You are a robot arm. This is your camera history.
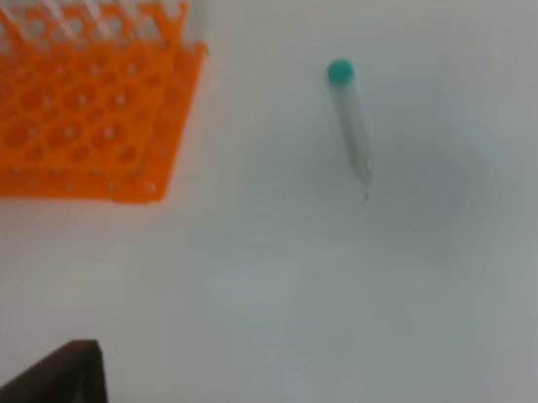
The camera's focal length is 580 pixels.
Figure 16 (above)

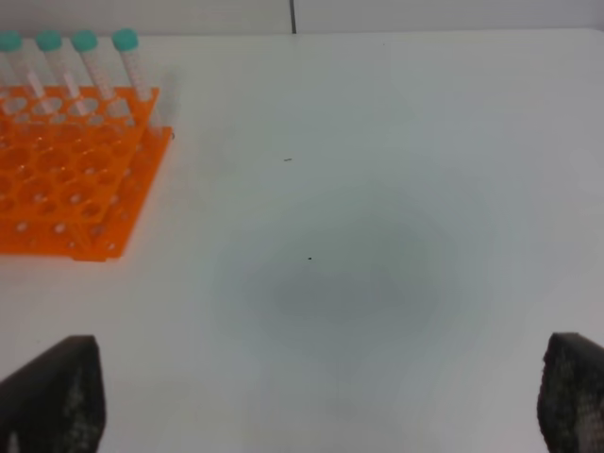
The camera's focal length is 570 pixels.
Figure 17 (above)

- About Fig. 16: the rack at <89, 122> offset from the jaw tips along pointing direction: 346 mm
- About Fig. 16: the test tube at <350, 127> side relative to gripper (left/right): Right
